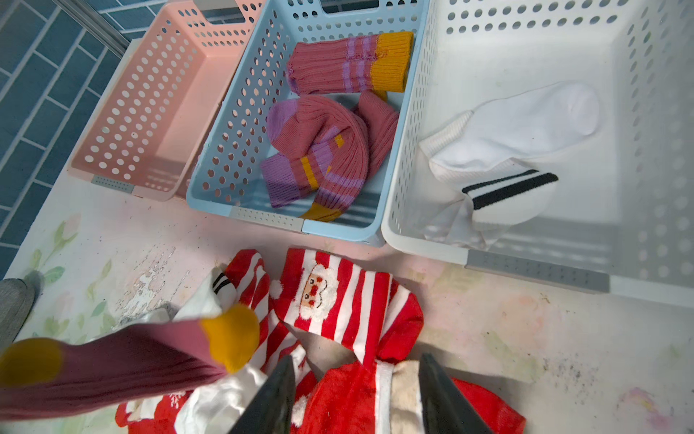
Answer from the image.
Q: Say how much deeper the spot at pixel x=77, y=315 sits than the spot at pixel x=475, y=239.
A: 12.9 cm.
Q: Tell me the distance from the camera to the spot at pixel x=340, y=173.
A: 28.3 cm.
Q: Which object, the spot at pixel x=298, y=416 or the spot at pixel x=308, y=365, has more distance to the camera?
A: The spot at pixel x=308, y=365.
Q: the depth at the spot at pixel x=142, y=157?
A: 39.5 cm.
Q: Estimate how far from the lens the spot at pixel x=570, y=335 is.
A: 21.2 cm.
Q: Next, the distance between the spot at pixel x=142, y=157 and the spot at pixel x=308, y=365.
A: 40.3 cm.
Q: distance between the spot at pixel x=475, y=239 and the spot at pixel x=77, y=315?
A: 55.1 cm.
